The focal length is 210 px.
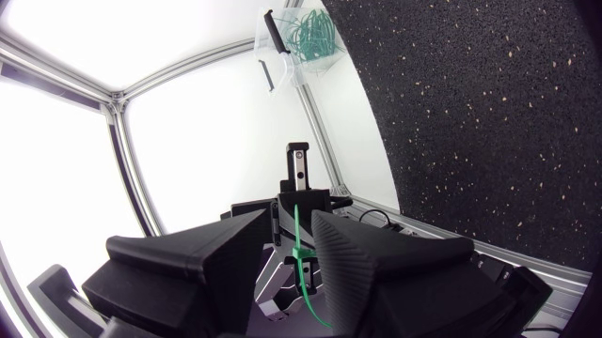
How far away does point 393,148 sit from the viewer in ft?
1.434

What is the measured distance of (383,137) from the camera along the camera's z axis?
1.499ft

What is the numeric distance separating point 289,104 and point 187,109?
398 mm

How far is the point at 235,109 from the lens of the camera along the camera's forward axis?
0.777 metres

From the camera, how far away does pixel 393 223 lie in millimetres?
477

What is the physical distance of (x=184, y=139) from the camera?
0.735 meters

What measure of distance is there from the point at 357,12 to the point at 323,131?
500 millimetres

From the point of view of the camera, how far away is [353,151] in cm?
66.0

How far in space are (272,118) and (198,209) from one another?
0.455m

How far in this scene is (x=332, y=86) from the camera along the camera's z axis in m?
0.621

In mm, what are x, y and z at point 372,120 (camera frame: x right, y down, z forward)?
(198, -93, 493)

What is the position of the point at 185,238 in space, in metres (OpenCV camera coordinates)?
(-0.029, 0.022, 0.051)

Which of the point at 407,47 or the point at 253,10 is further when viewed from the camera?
the point at 253,10

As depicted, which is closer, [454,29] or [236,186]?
[454,29]

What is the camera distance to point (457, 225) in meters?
0.300

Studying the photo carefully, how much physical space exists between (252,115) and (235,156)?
0.165m

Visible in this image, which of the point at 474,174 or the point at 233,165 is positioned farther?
the point at 233,165
